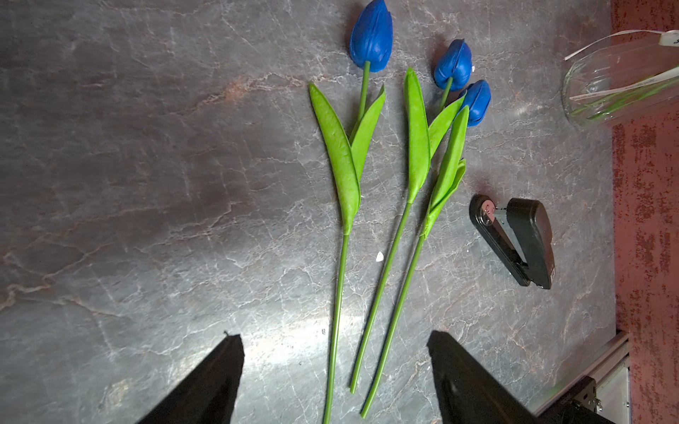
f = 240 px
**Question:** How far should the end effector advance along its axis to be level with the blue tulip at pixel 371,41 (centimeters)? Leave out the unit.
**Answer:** 15.3

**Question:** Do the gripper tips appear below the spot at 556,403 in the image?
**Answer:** no

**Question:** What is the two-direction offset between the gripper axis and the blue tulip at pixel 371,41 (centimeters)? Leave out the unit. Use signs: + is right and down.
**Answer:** (2.6, -11.3)

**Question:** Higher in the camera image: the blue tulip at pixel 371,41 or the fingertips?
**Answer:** the blue tulip at pixel 371,41

